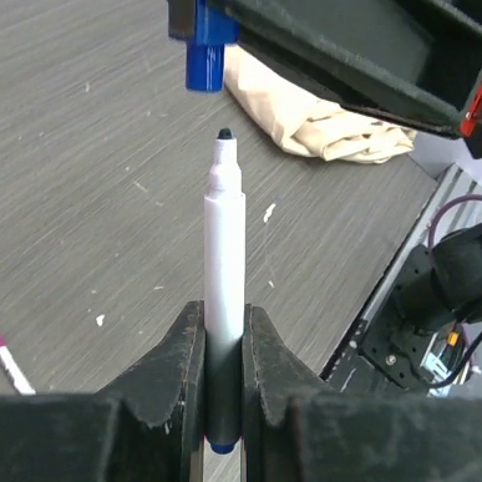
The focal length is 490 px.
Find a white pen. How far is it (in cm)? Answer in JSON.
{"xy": [224, 244], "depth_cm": 10.5}
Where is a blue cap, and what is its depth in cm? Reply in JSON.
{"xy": [204, 57], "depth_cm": 10.7}
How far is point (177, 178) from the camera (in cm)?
53.4
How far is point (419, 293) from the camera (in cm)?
53.1
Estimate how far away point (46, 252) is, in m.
0.436
